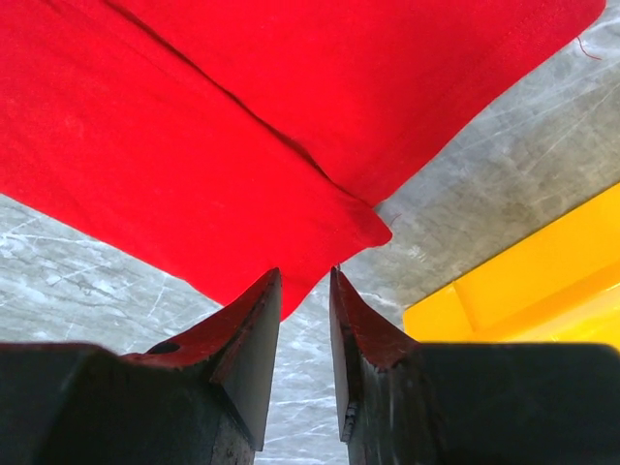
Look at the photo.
the point at (x=589, y=271) to the point at (x=34, y=38) depth separation - 3.3 centimetres
range the point at (x=34, y=38) to the point at (x=351, y=96) - 12.9 centimetres
closer to camera (the point at (x=107, y=250) vs the point at (x=351, y=96)) - the point at (x=351, y=96)
the point at (x=472, y=263) compared to the point at (x=478, y=89), nearer - the point at (x=478, y=89)
measured depth of the point at (x=333, y=32) - 15.3 centimetres
